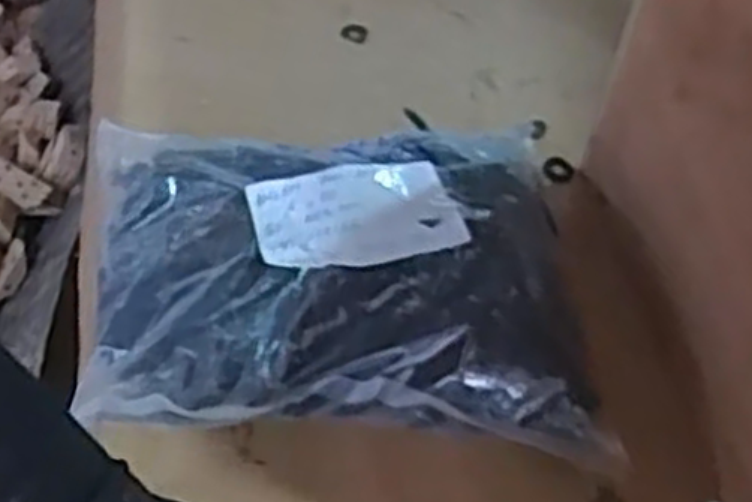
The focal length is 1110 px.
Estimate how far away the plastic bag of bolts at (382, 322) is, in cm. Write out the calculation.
Edge pixels: (75, 409), (616, 444)
True span ≈ 30.2 cm
Span in the image = √((616 − 75)² + (444 − 409)²) = 542 px
Distance from the camera = focal length × true span / span in the image = 1110 × 30.2 / 542 = 61.8 cm
